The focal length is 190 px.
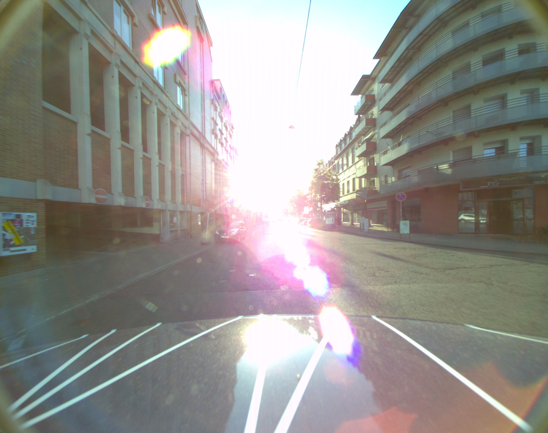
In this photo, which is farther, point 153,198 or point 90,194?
point 153,198

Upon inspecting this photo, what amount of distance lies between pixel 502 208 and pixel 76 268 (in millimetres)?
34584

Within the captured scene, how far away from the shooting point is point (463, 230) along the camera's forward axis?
529 inches

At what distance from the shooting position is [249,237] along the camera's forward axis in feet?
59.7

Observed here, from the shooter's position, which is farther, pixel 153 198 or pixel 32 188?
pixel 153 198

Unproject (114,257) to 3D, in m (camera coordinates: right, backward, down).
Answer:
(-6.95, -8.34, 1.67)

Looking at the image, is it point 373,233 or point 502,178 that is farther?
point 373,233

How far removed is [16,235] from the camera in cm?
467

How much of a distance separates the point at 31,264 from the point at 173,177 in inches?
341

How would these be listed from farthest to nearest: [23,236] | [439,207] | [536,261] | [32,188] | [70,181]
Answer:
[439,207], [536,261], [70,181], [32,188], [23,236]

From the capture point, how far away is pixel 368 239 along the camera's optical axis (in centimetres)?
1450

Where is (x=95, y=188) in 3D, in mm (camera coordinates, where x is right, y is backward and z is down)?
(-6826, -7293, -1126)

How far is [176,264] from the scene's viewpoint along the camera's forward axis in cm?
767

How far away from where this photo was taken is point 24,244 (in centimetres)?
481

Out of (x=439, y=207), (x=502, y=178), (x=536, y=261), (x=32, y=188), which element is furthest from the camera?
(x=439, y=207)

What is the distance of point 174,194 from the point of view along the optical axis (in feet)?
42.4

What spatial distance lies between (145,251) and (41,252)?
4.36 m

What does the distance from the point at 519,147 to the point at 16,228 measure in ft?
74.1

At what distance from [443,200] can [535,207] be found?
4.25 metres

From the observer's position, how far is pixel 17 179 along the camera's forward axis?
490 cm

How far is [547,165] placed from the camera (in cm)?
1032

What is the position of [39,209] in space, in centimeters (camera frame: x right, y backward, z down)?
(-661, -539, -26)

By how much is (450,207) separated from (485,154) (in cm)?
385
